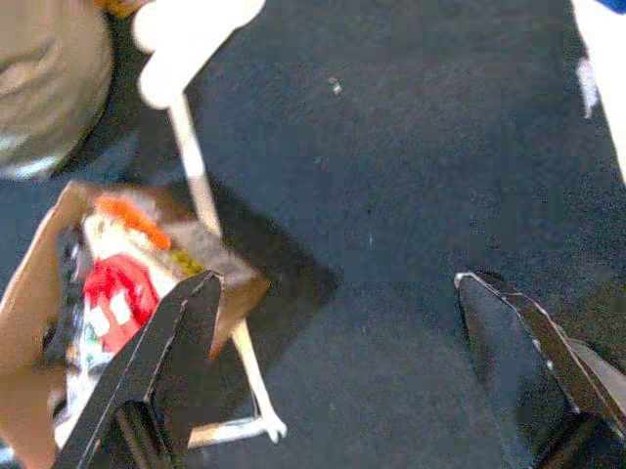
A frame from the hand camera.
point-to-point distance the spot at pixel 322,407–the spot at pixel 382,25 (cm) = 64.0
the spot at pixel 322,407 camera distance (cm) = 69.1
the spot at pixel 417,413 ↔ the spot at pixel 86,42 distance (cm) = 82.7
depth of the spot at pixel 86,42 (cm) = 66.9
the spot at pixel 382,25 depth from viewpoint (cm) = 61.8
